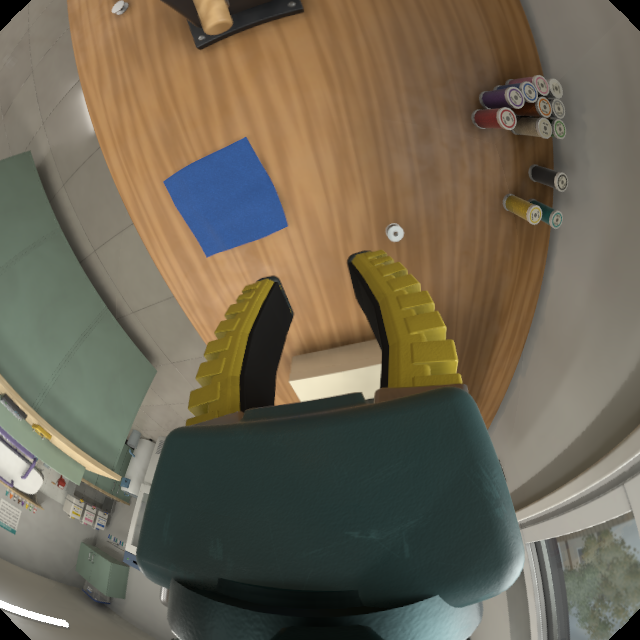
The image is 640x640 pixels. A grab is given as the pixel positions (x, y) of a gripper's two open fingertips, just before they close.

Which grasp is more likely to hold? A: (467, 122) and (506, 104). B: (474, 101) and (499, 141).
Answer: B

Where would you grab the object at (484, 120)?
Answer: [[471, 98], [507, 140]]

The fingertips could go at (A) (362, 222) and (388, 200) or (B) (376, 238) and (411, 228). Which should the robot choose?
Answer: B

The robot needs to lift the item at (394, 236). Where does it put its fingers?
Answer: [[380, 241], [406, 221]]

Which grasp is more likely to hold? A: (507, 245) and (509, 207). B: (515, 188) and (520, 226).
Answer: B

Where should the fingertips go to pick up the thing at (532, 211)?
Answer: [[514, 223], [525, 191]]

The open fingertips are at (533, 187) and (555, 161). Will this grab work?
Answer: Yes

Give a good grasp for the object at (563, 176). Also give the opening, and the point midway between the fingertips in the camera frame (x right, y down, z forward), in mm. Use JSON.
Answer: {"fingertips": [[543, 192], [548, 159]], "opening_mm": 46, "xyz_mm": [290, -184, 206]}

